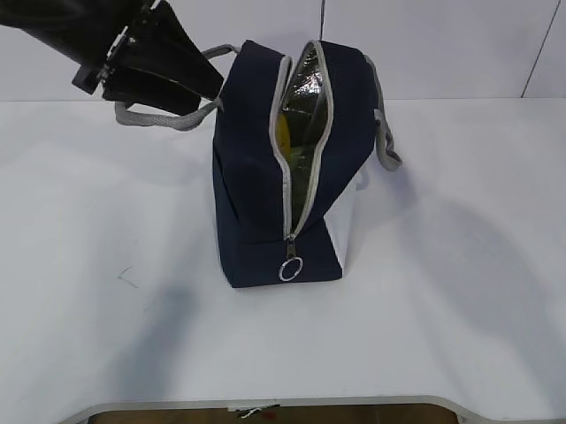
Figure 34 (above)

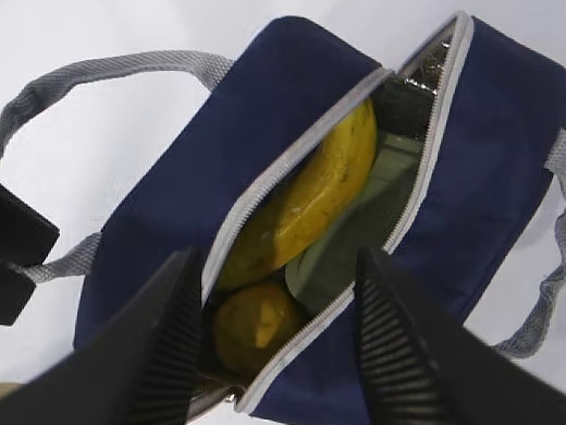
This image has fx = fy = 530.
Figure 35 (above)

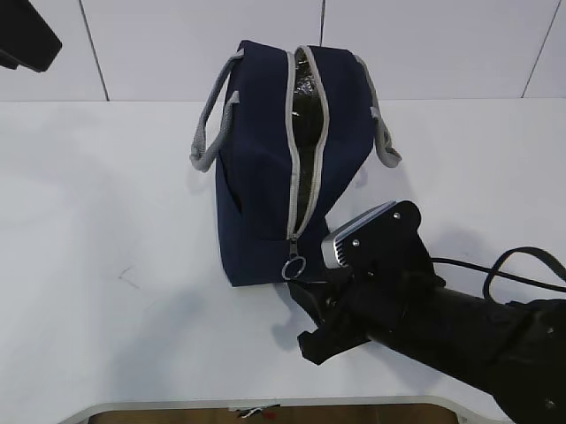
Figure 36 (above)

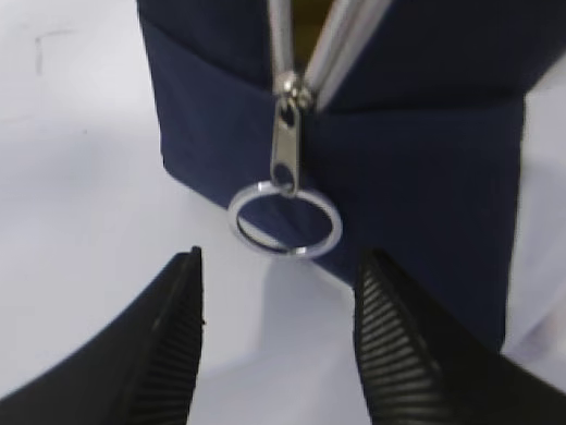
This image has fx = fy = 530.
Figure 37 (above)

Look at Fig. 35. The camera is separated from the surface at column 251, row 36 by 50.0 cm.
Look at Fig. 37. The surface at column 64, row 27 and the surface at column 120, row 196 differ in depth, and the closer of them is the surface at column 120, row 196.
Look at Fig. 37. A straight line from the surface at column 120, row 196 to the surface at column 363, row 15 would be 15.3 cm long.
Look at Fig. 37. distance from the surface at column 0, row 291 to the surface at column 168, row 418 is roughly 13.6 cm
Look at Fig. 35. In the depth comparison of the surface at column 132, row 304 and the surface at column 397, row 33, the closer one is the surface at column 132, row 304.
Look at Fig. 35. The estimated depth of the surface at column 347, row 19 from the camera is 48.0 cm.
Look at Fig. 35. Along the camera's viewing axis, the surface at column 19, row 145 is 54.0 cm out.
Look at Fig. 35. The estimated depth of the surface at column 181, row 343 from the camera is 10.1 cm.
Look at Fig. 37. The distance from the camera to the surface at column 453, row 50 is 9.8 cm.
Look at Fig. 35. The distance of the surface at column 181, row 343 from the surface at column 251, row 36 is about 44.3 cm.
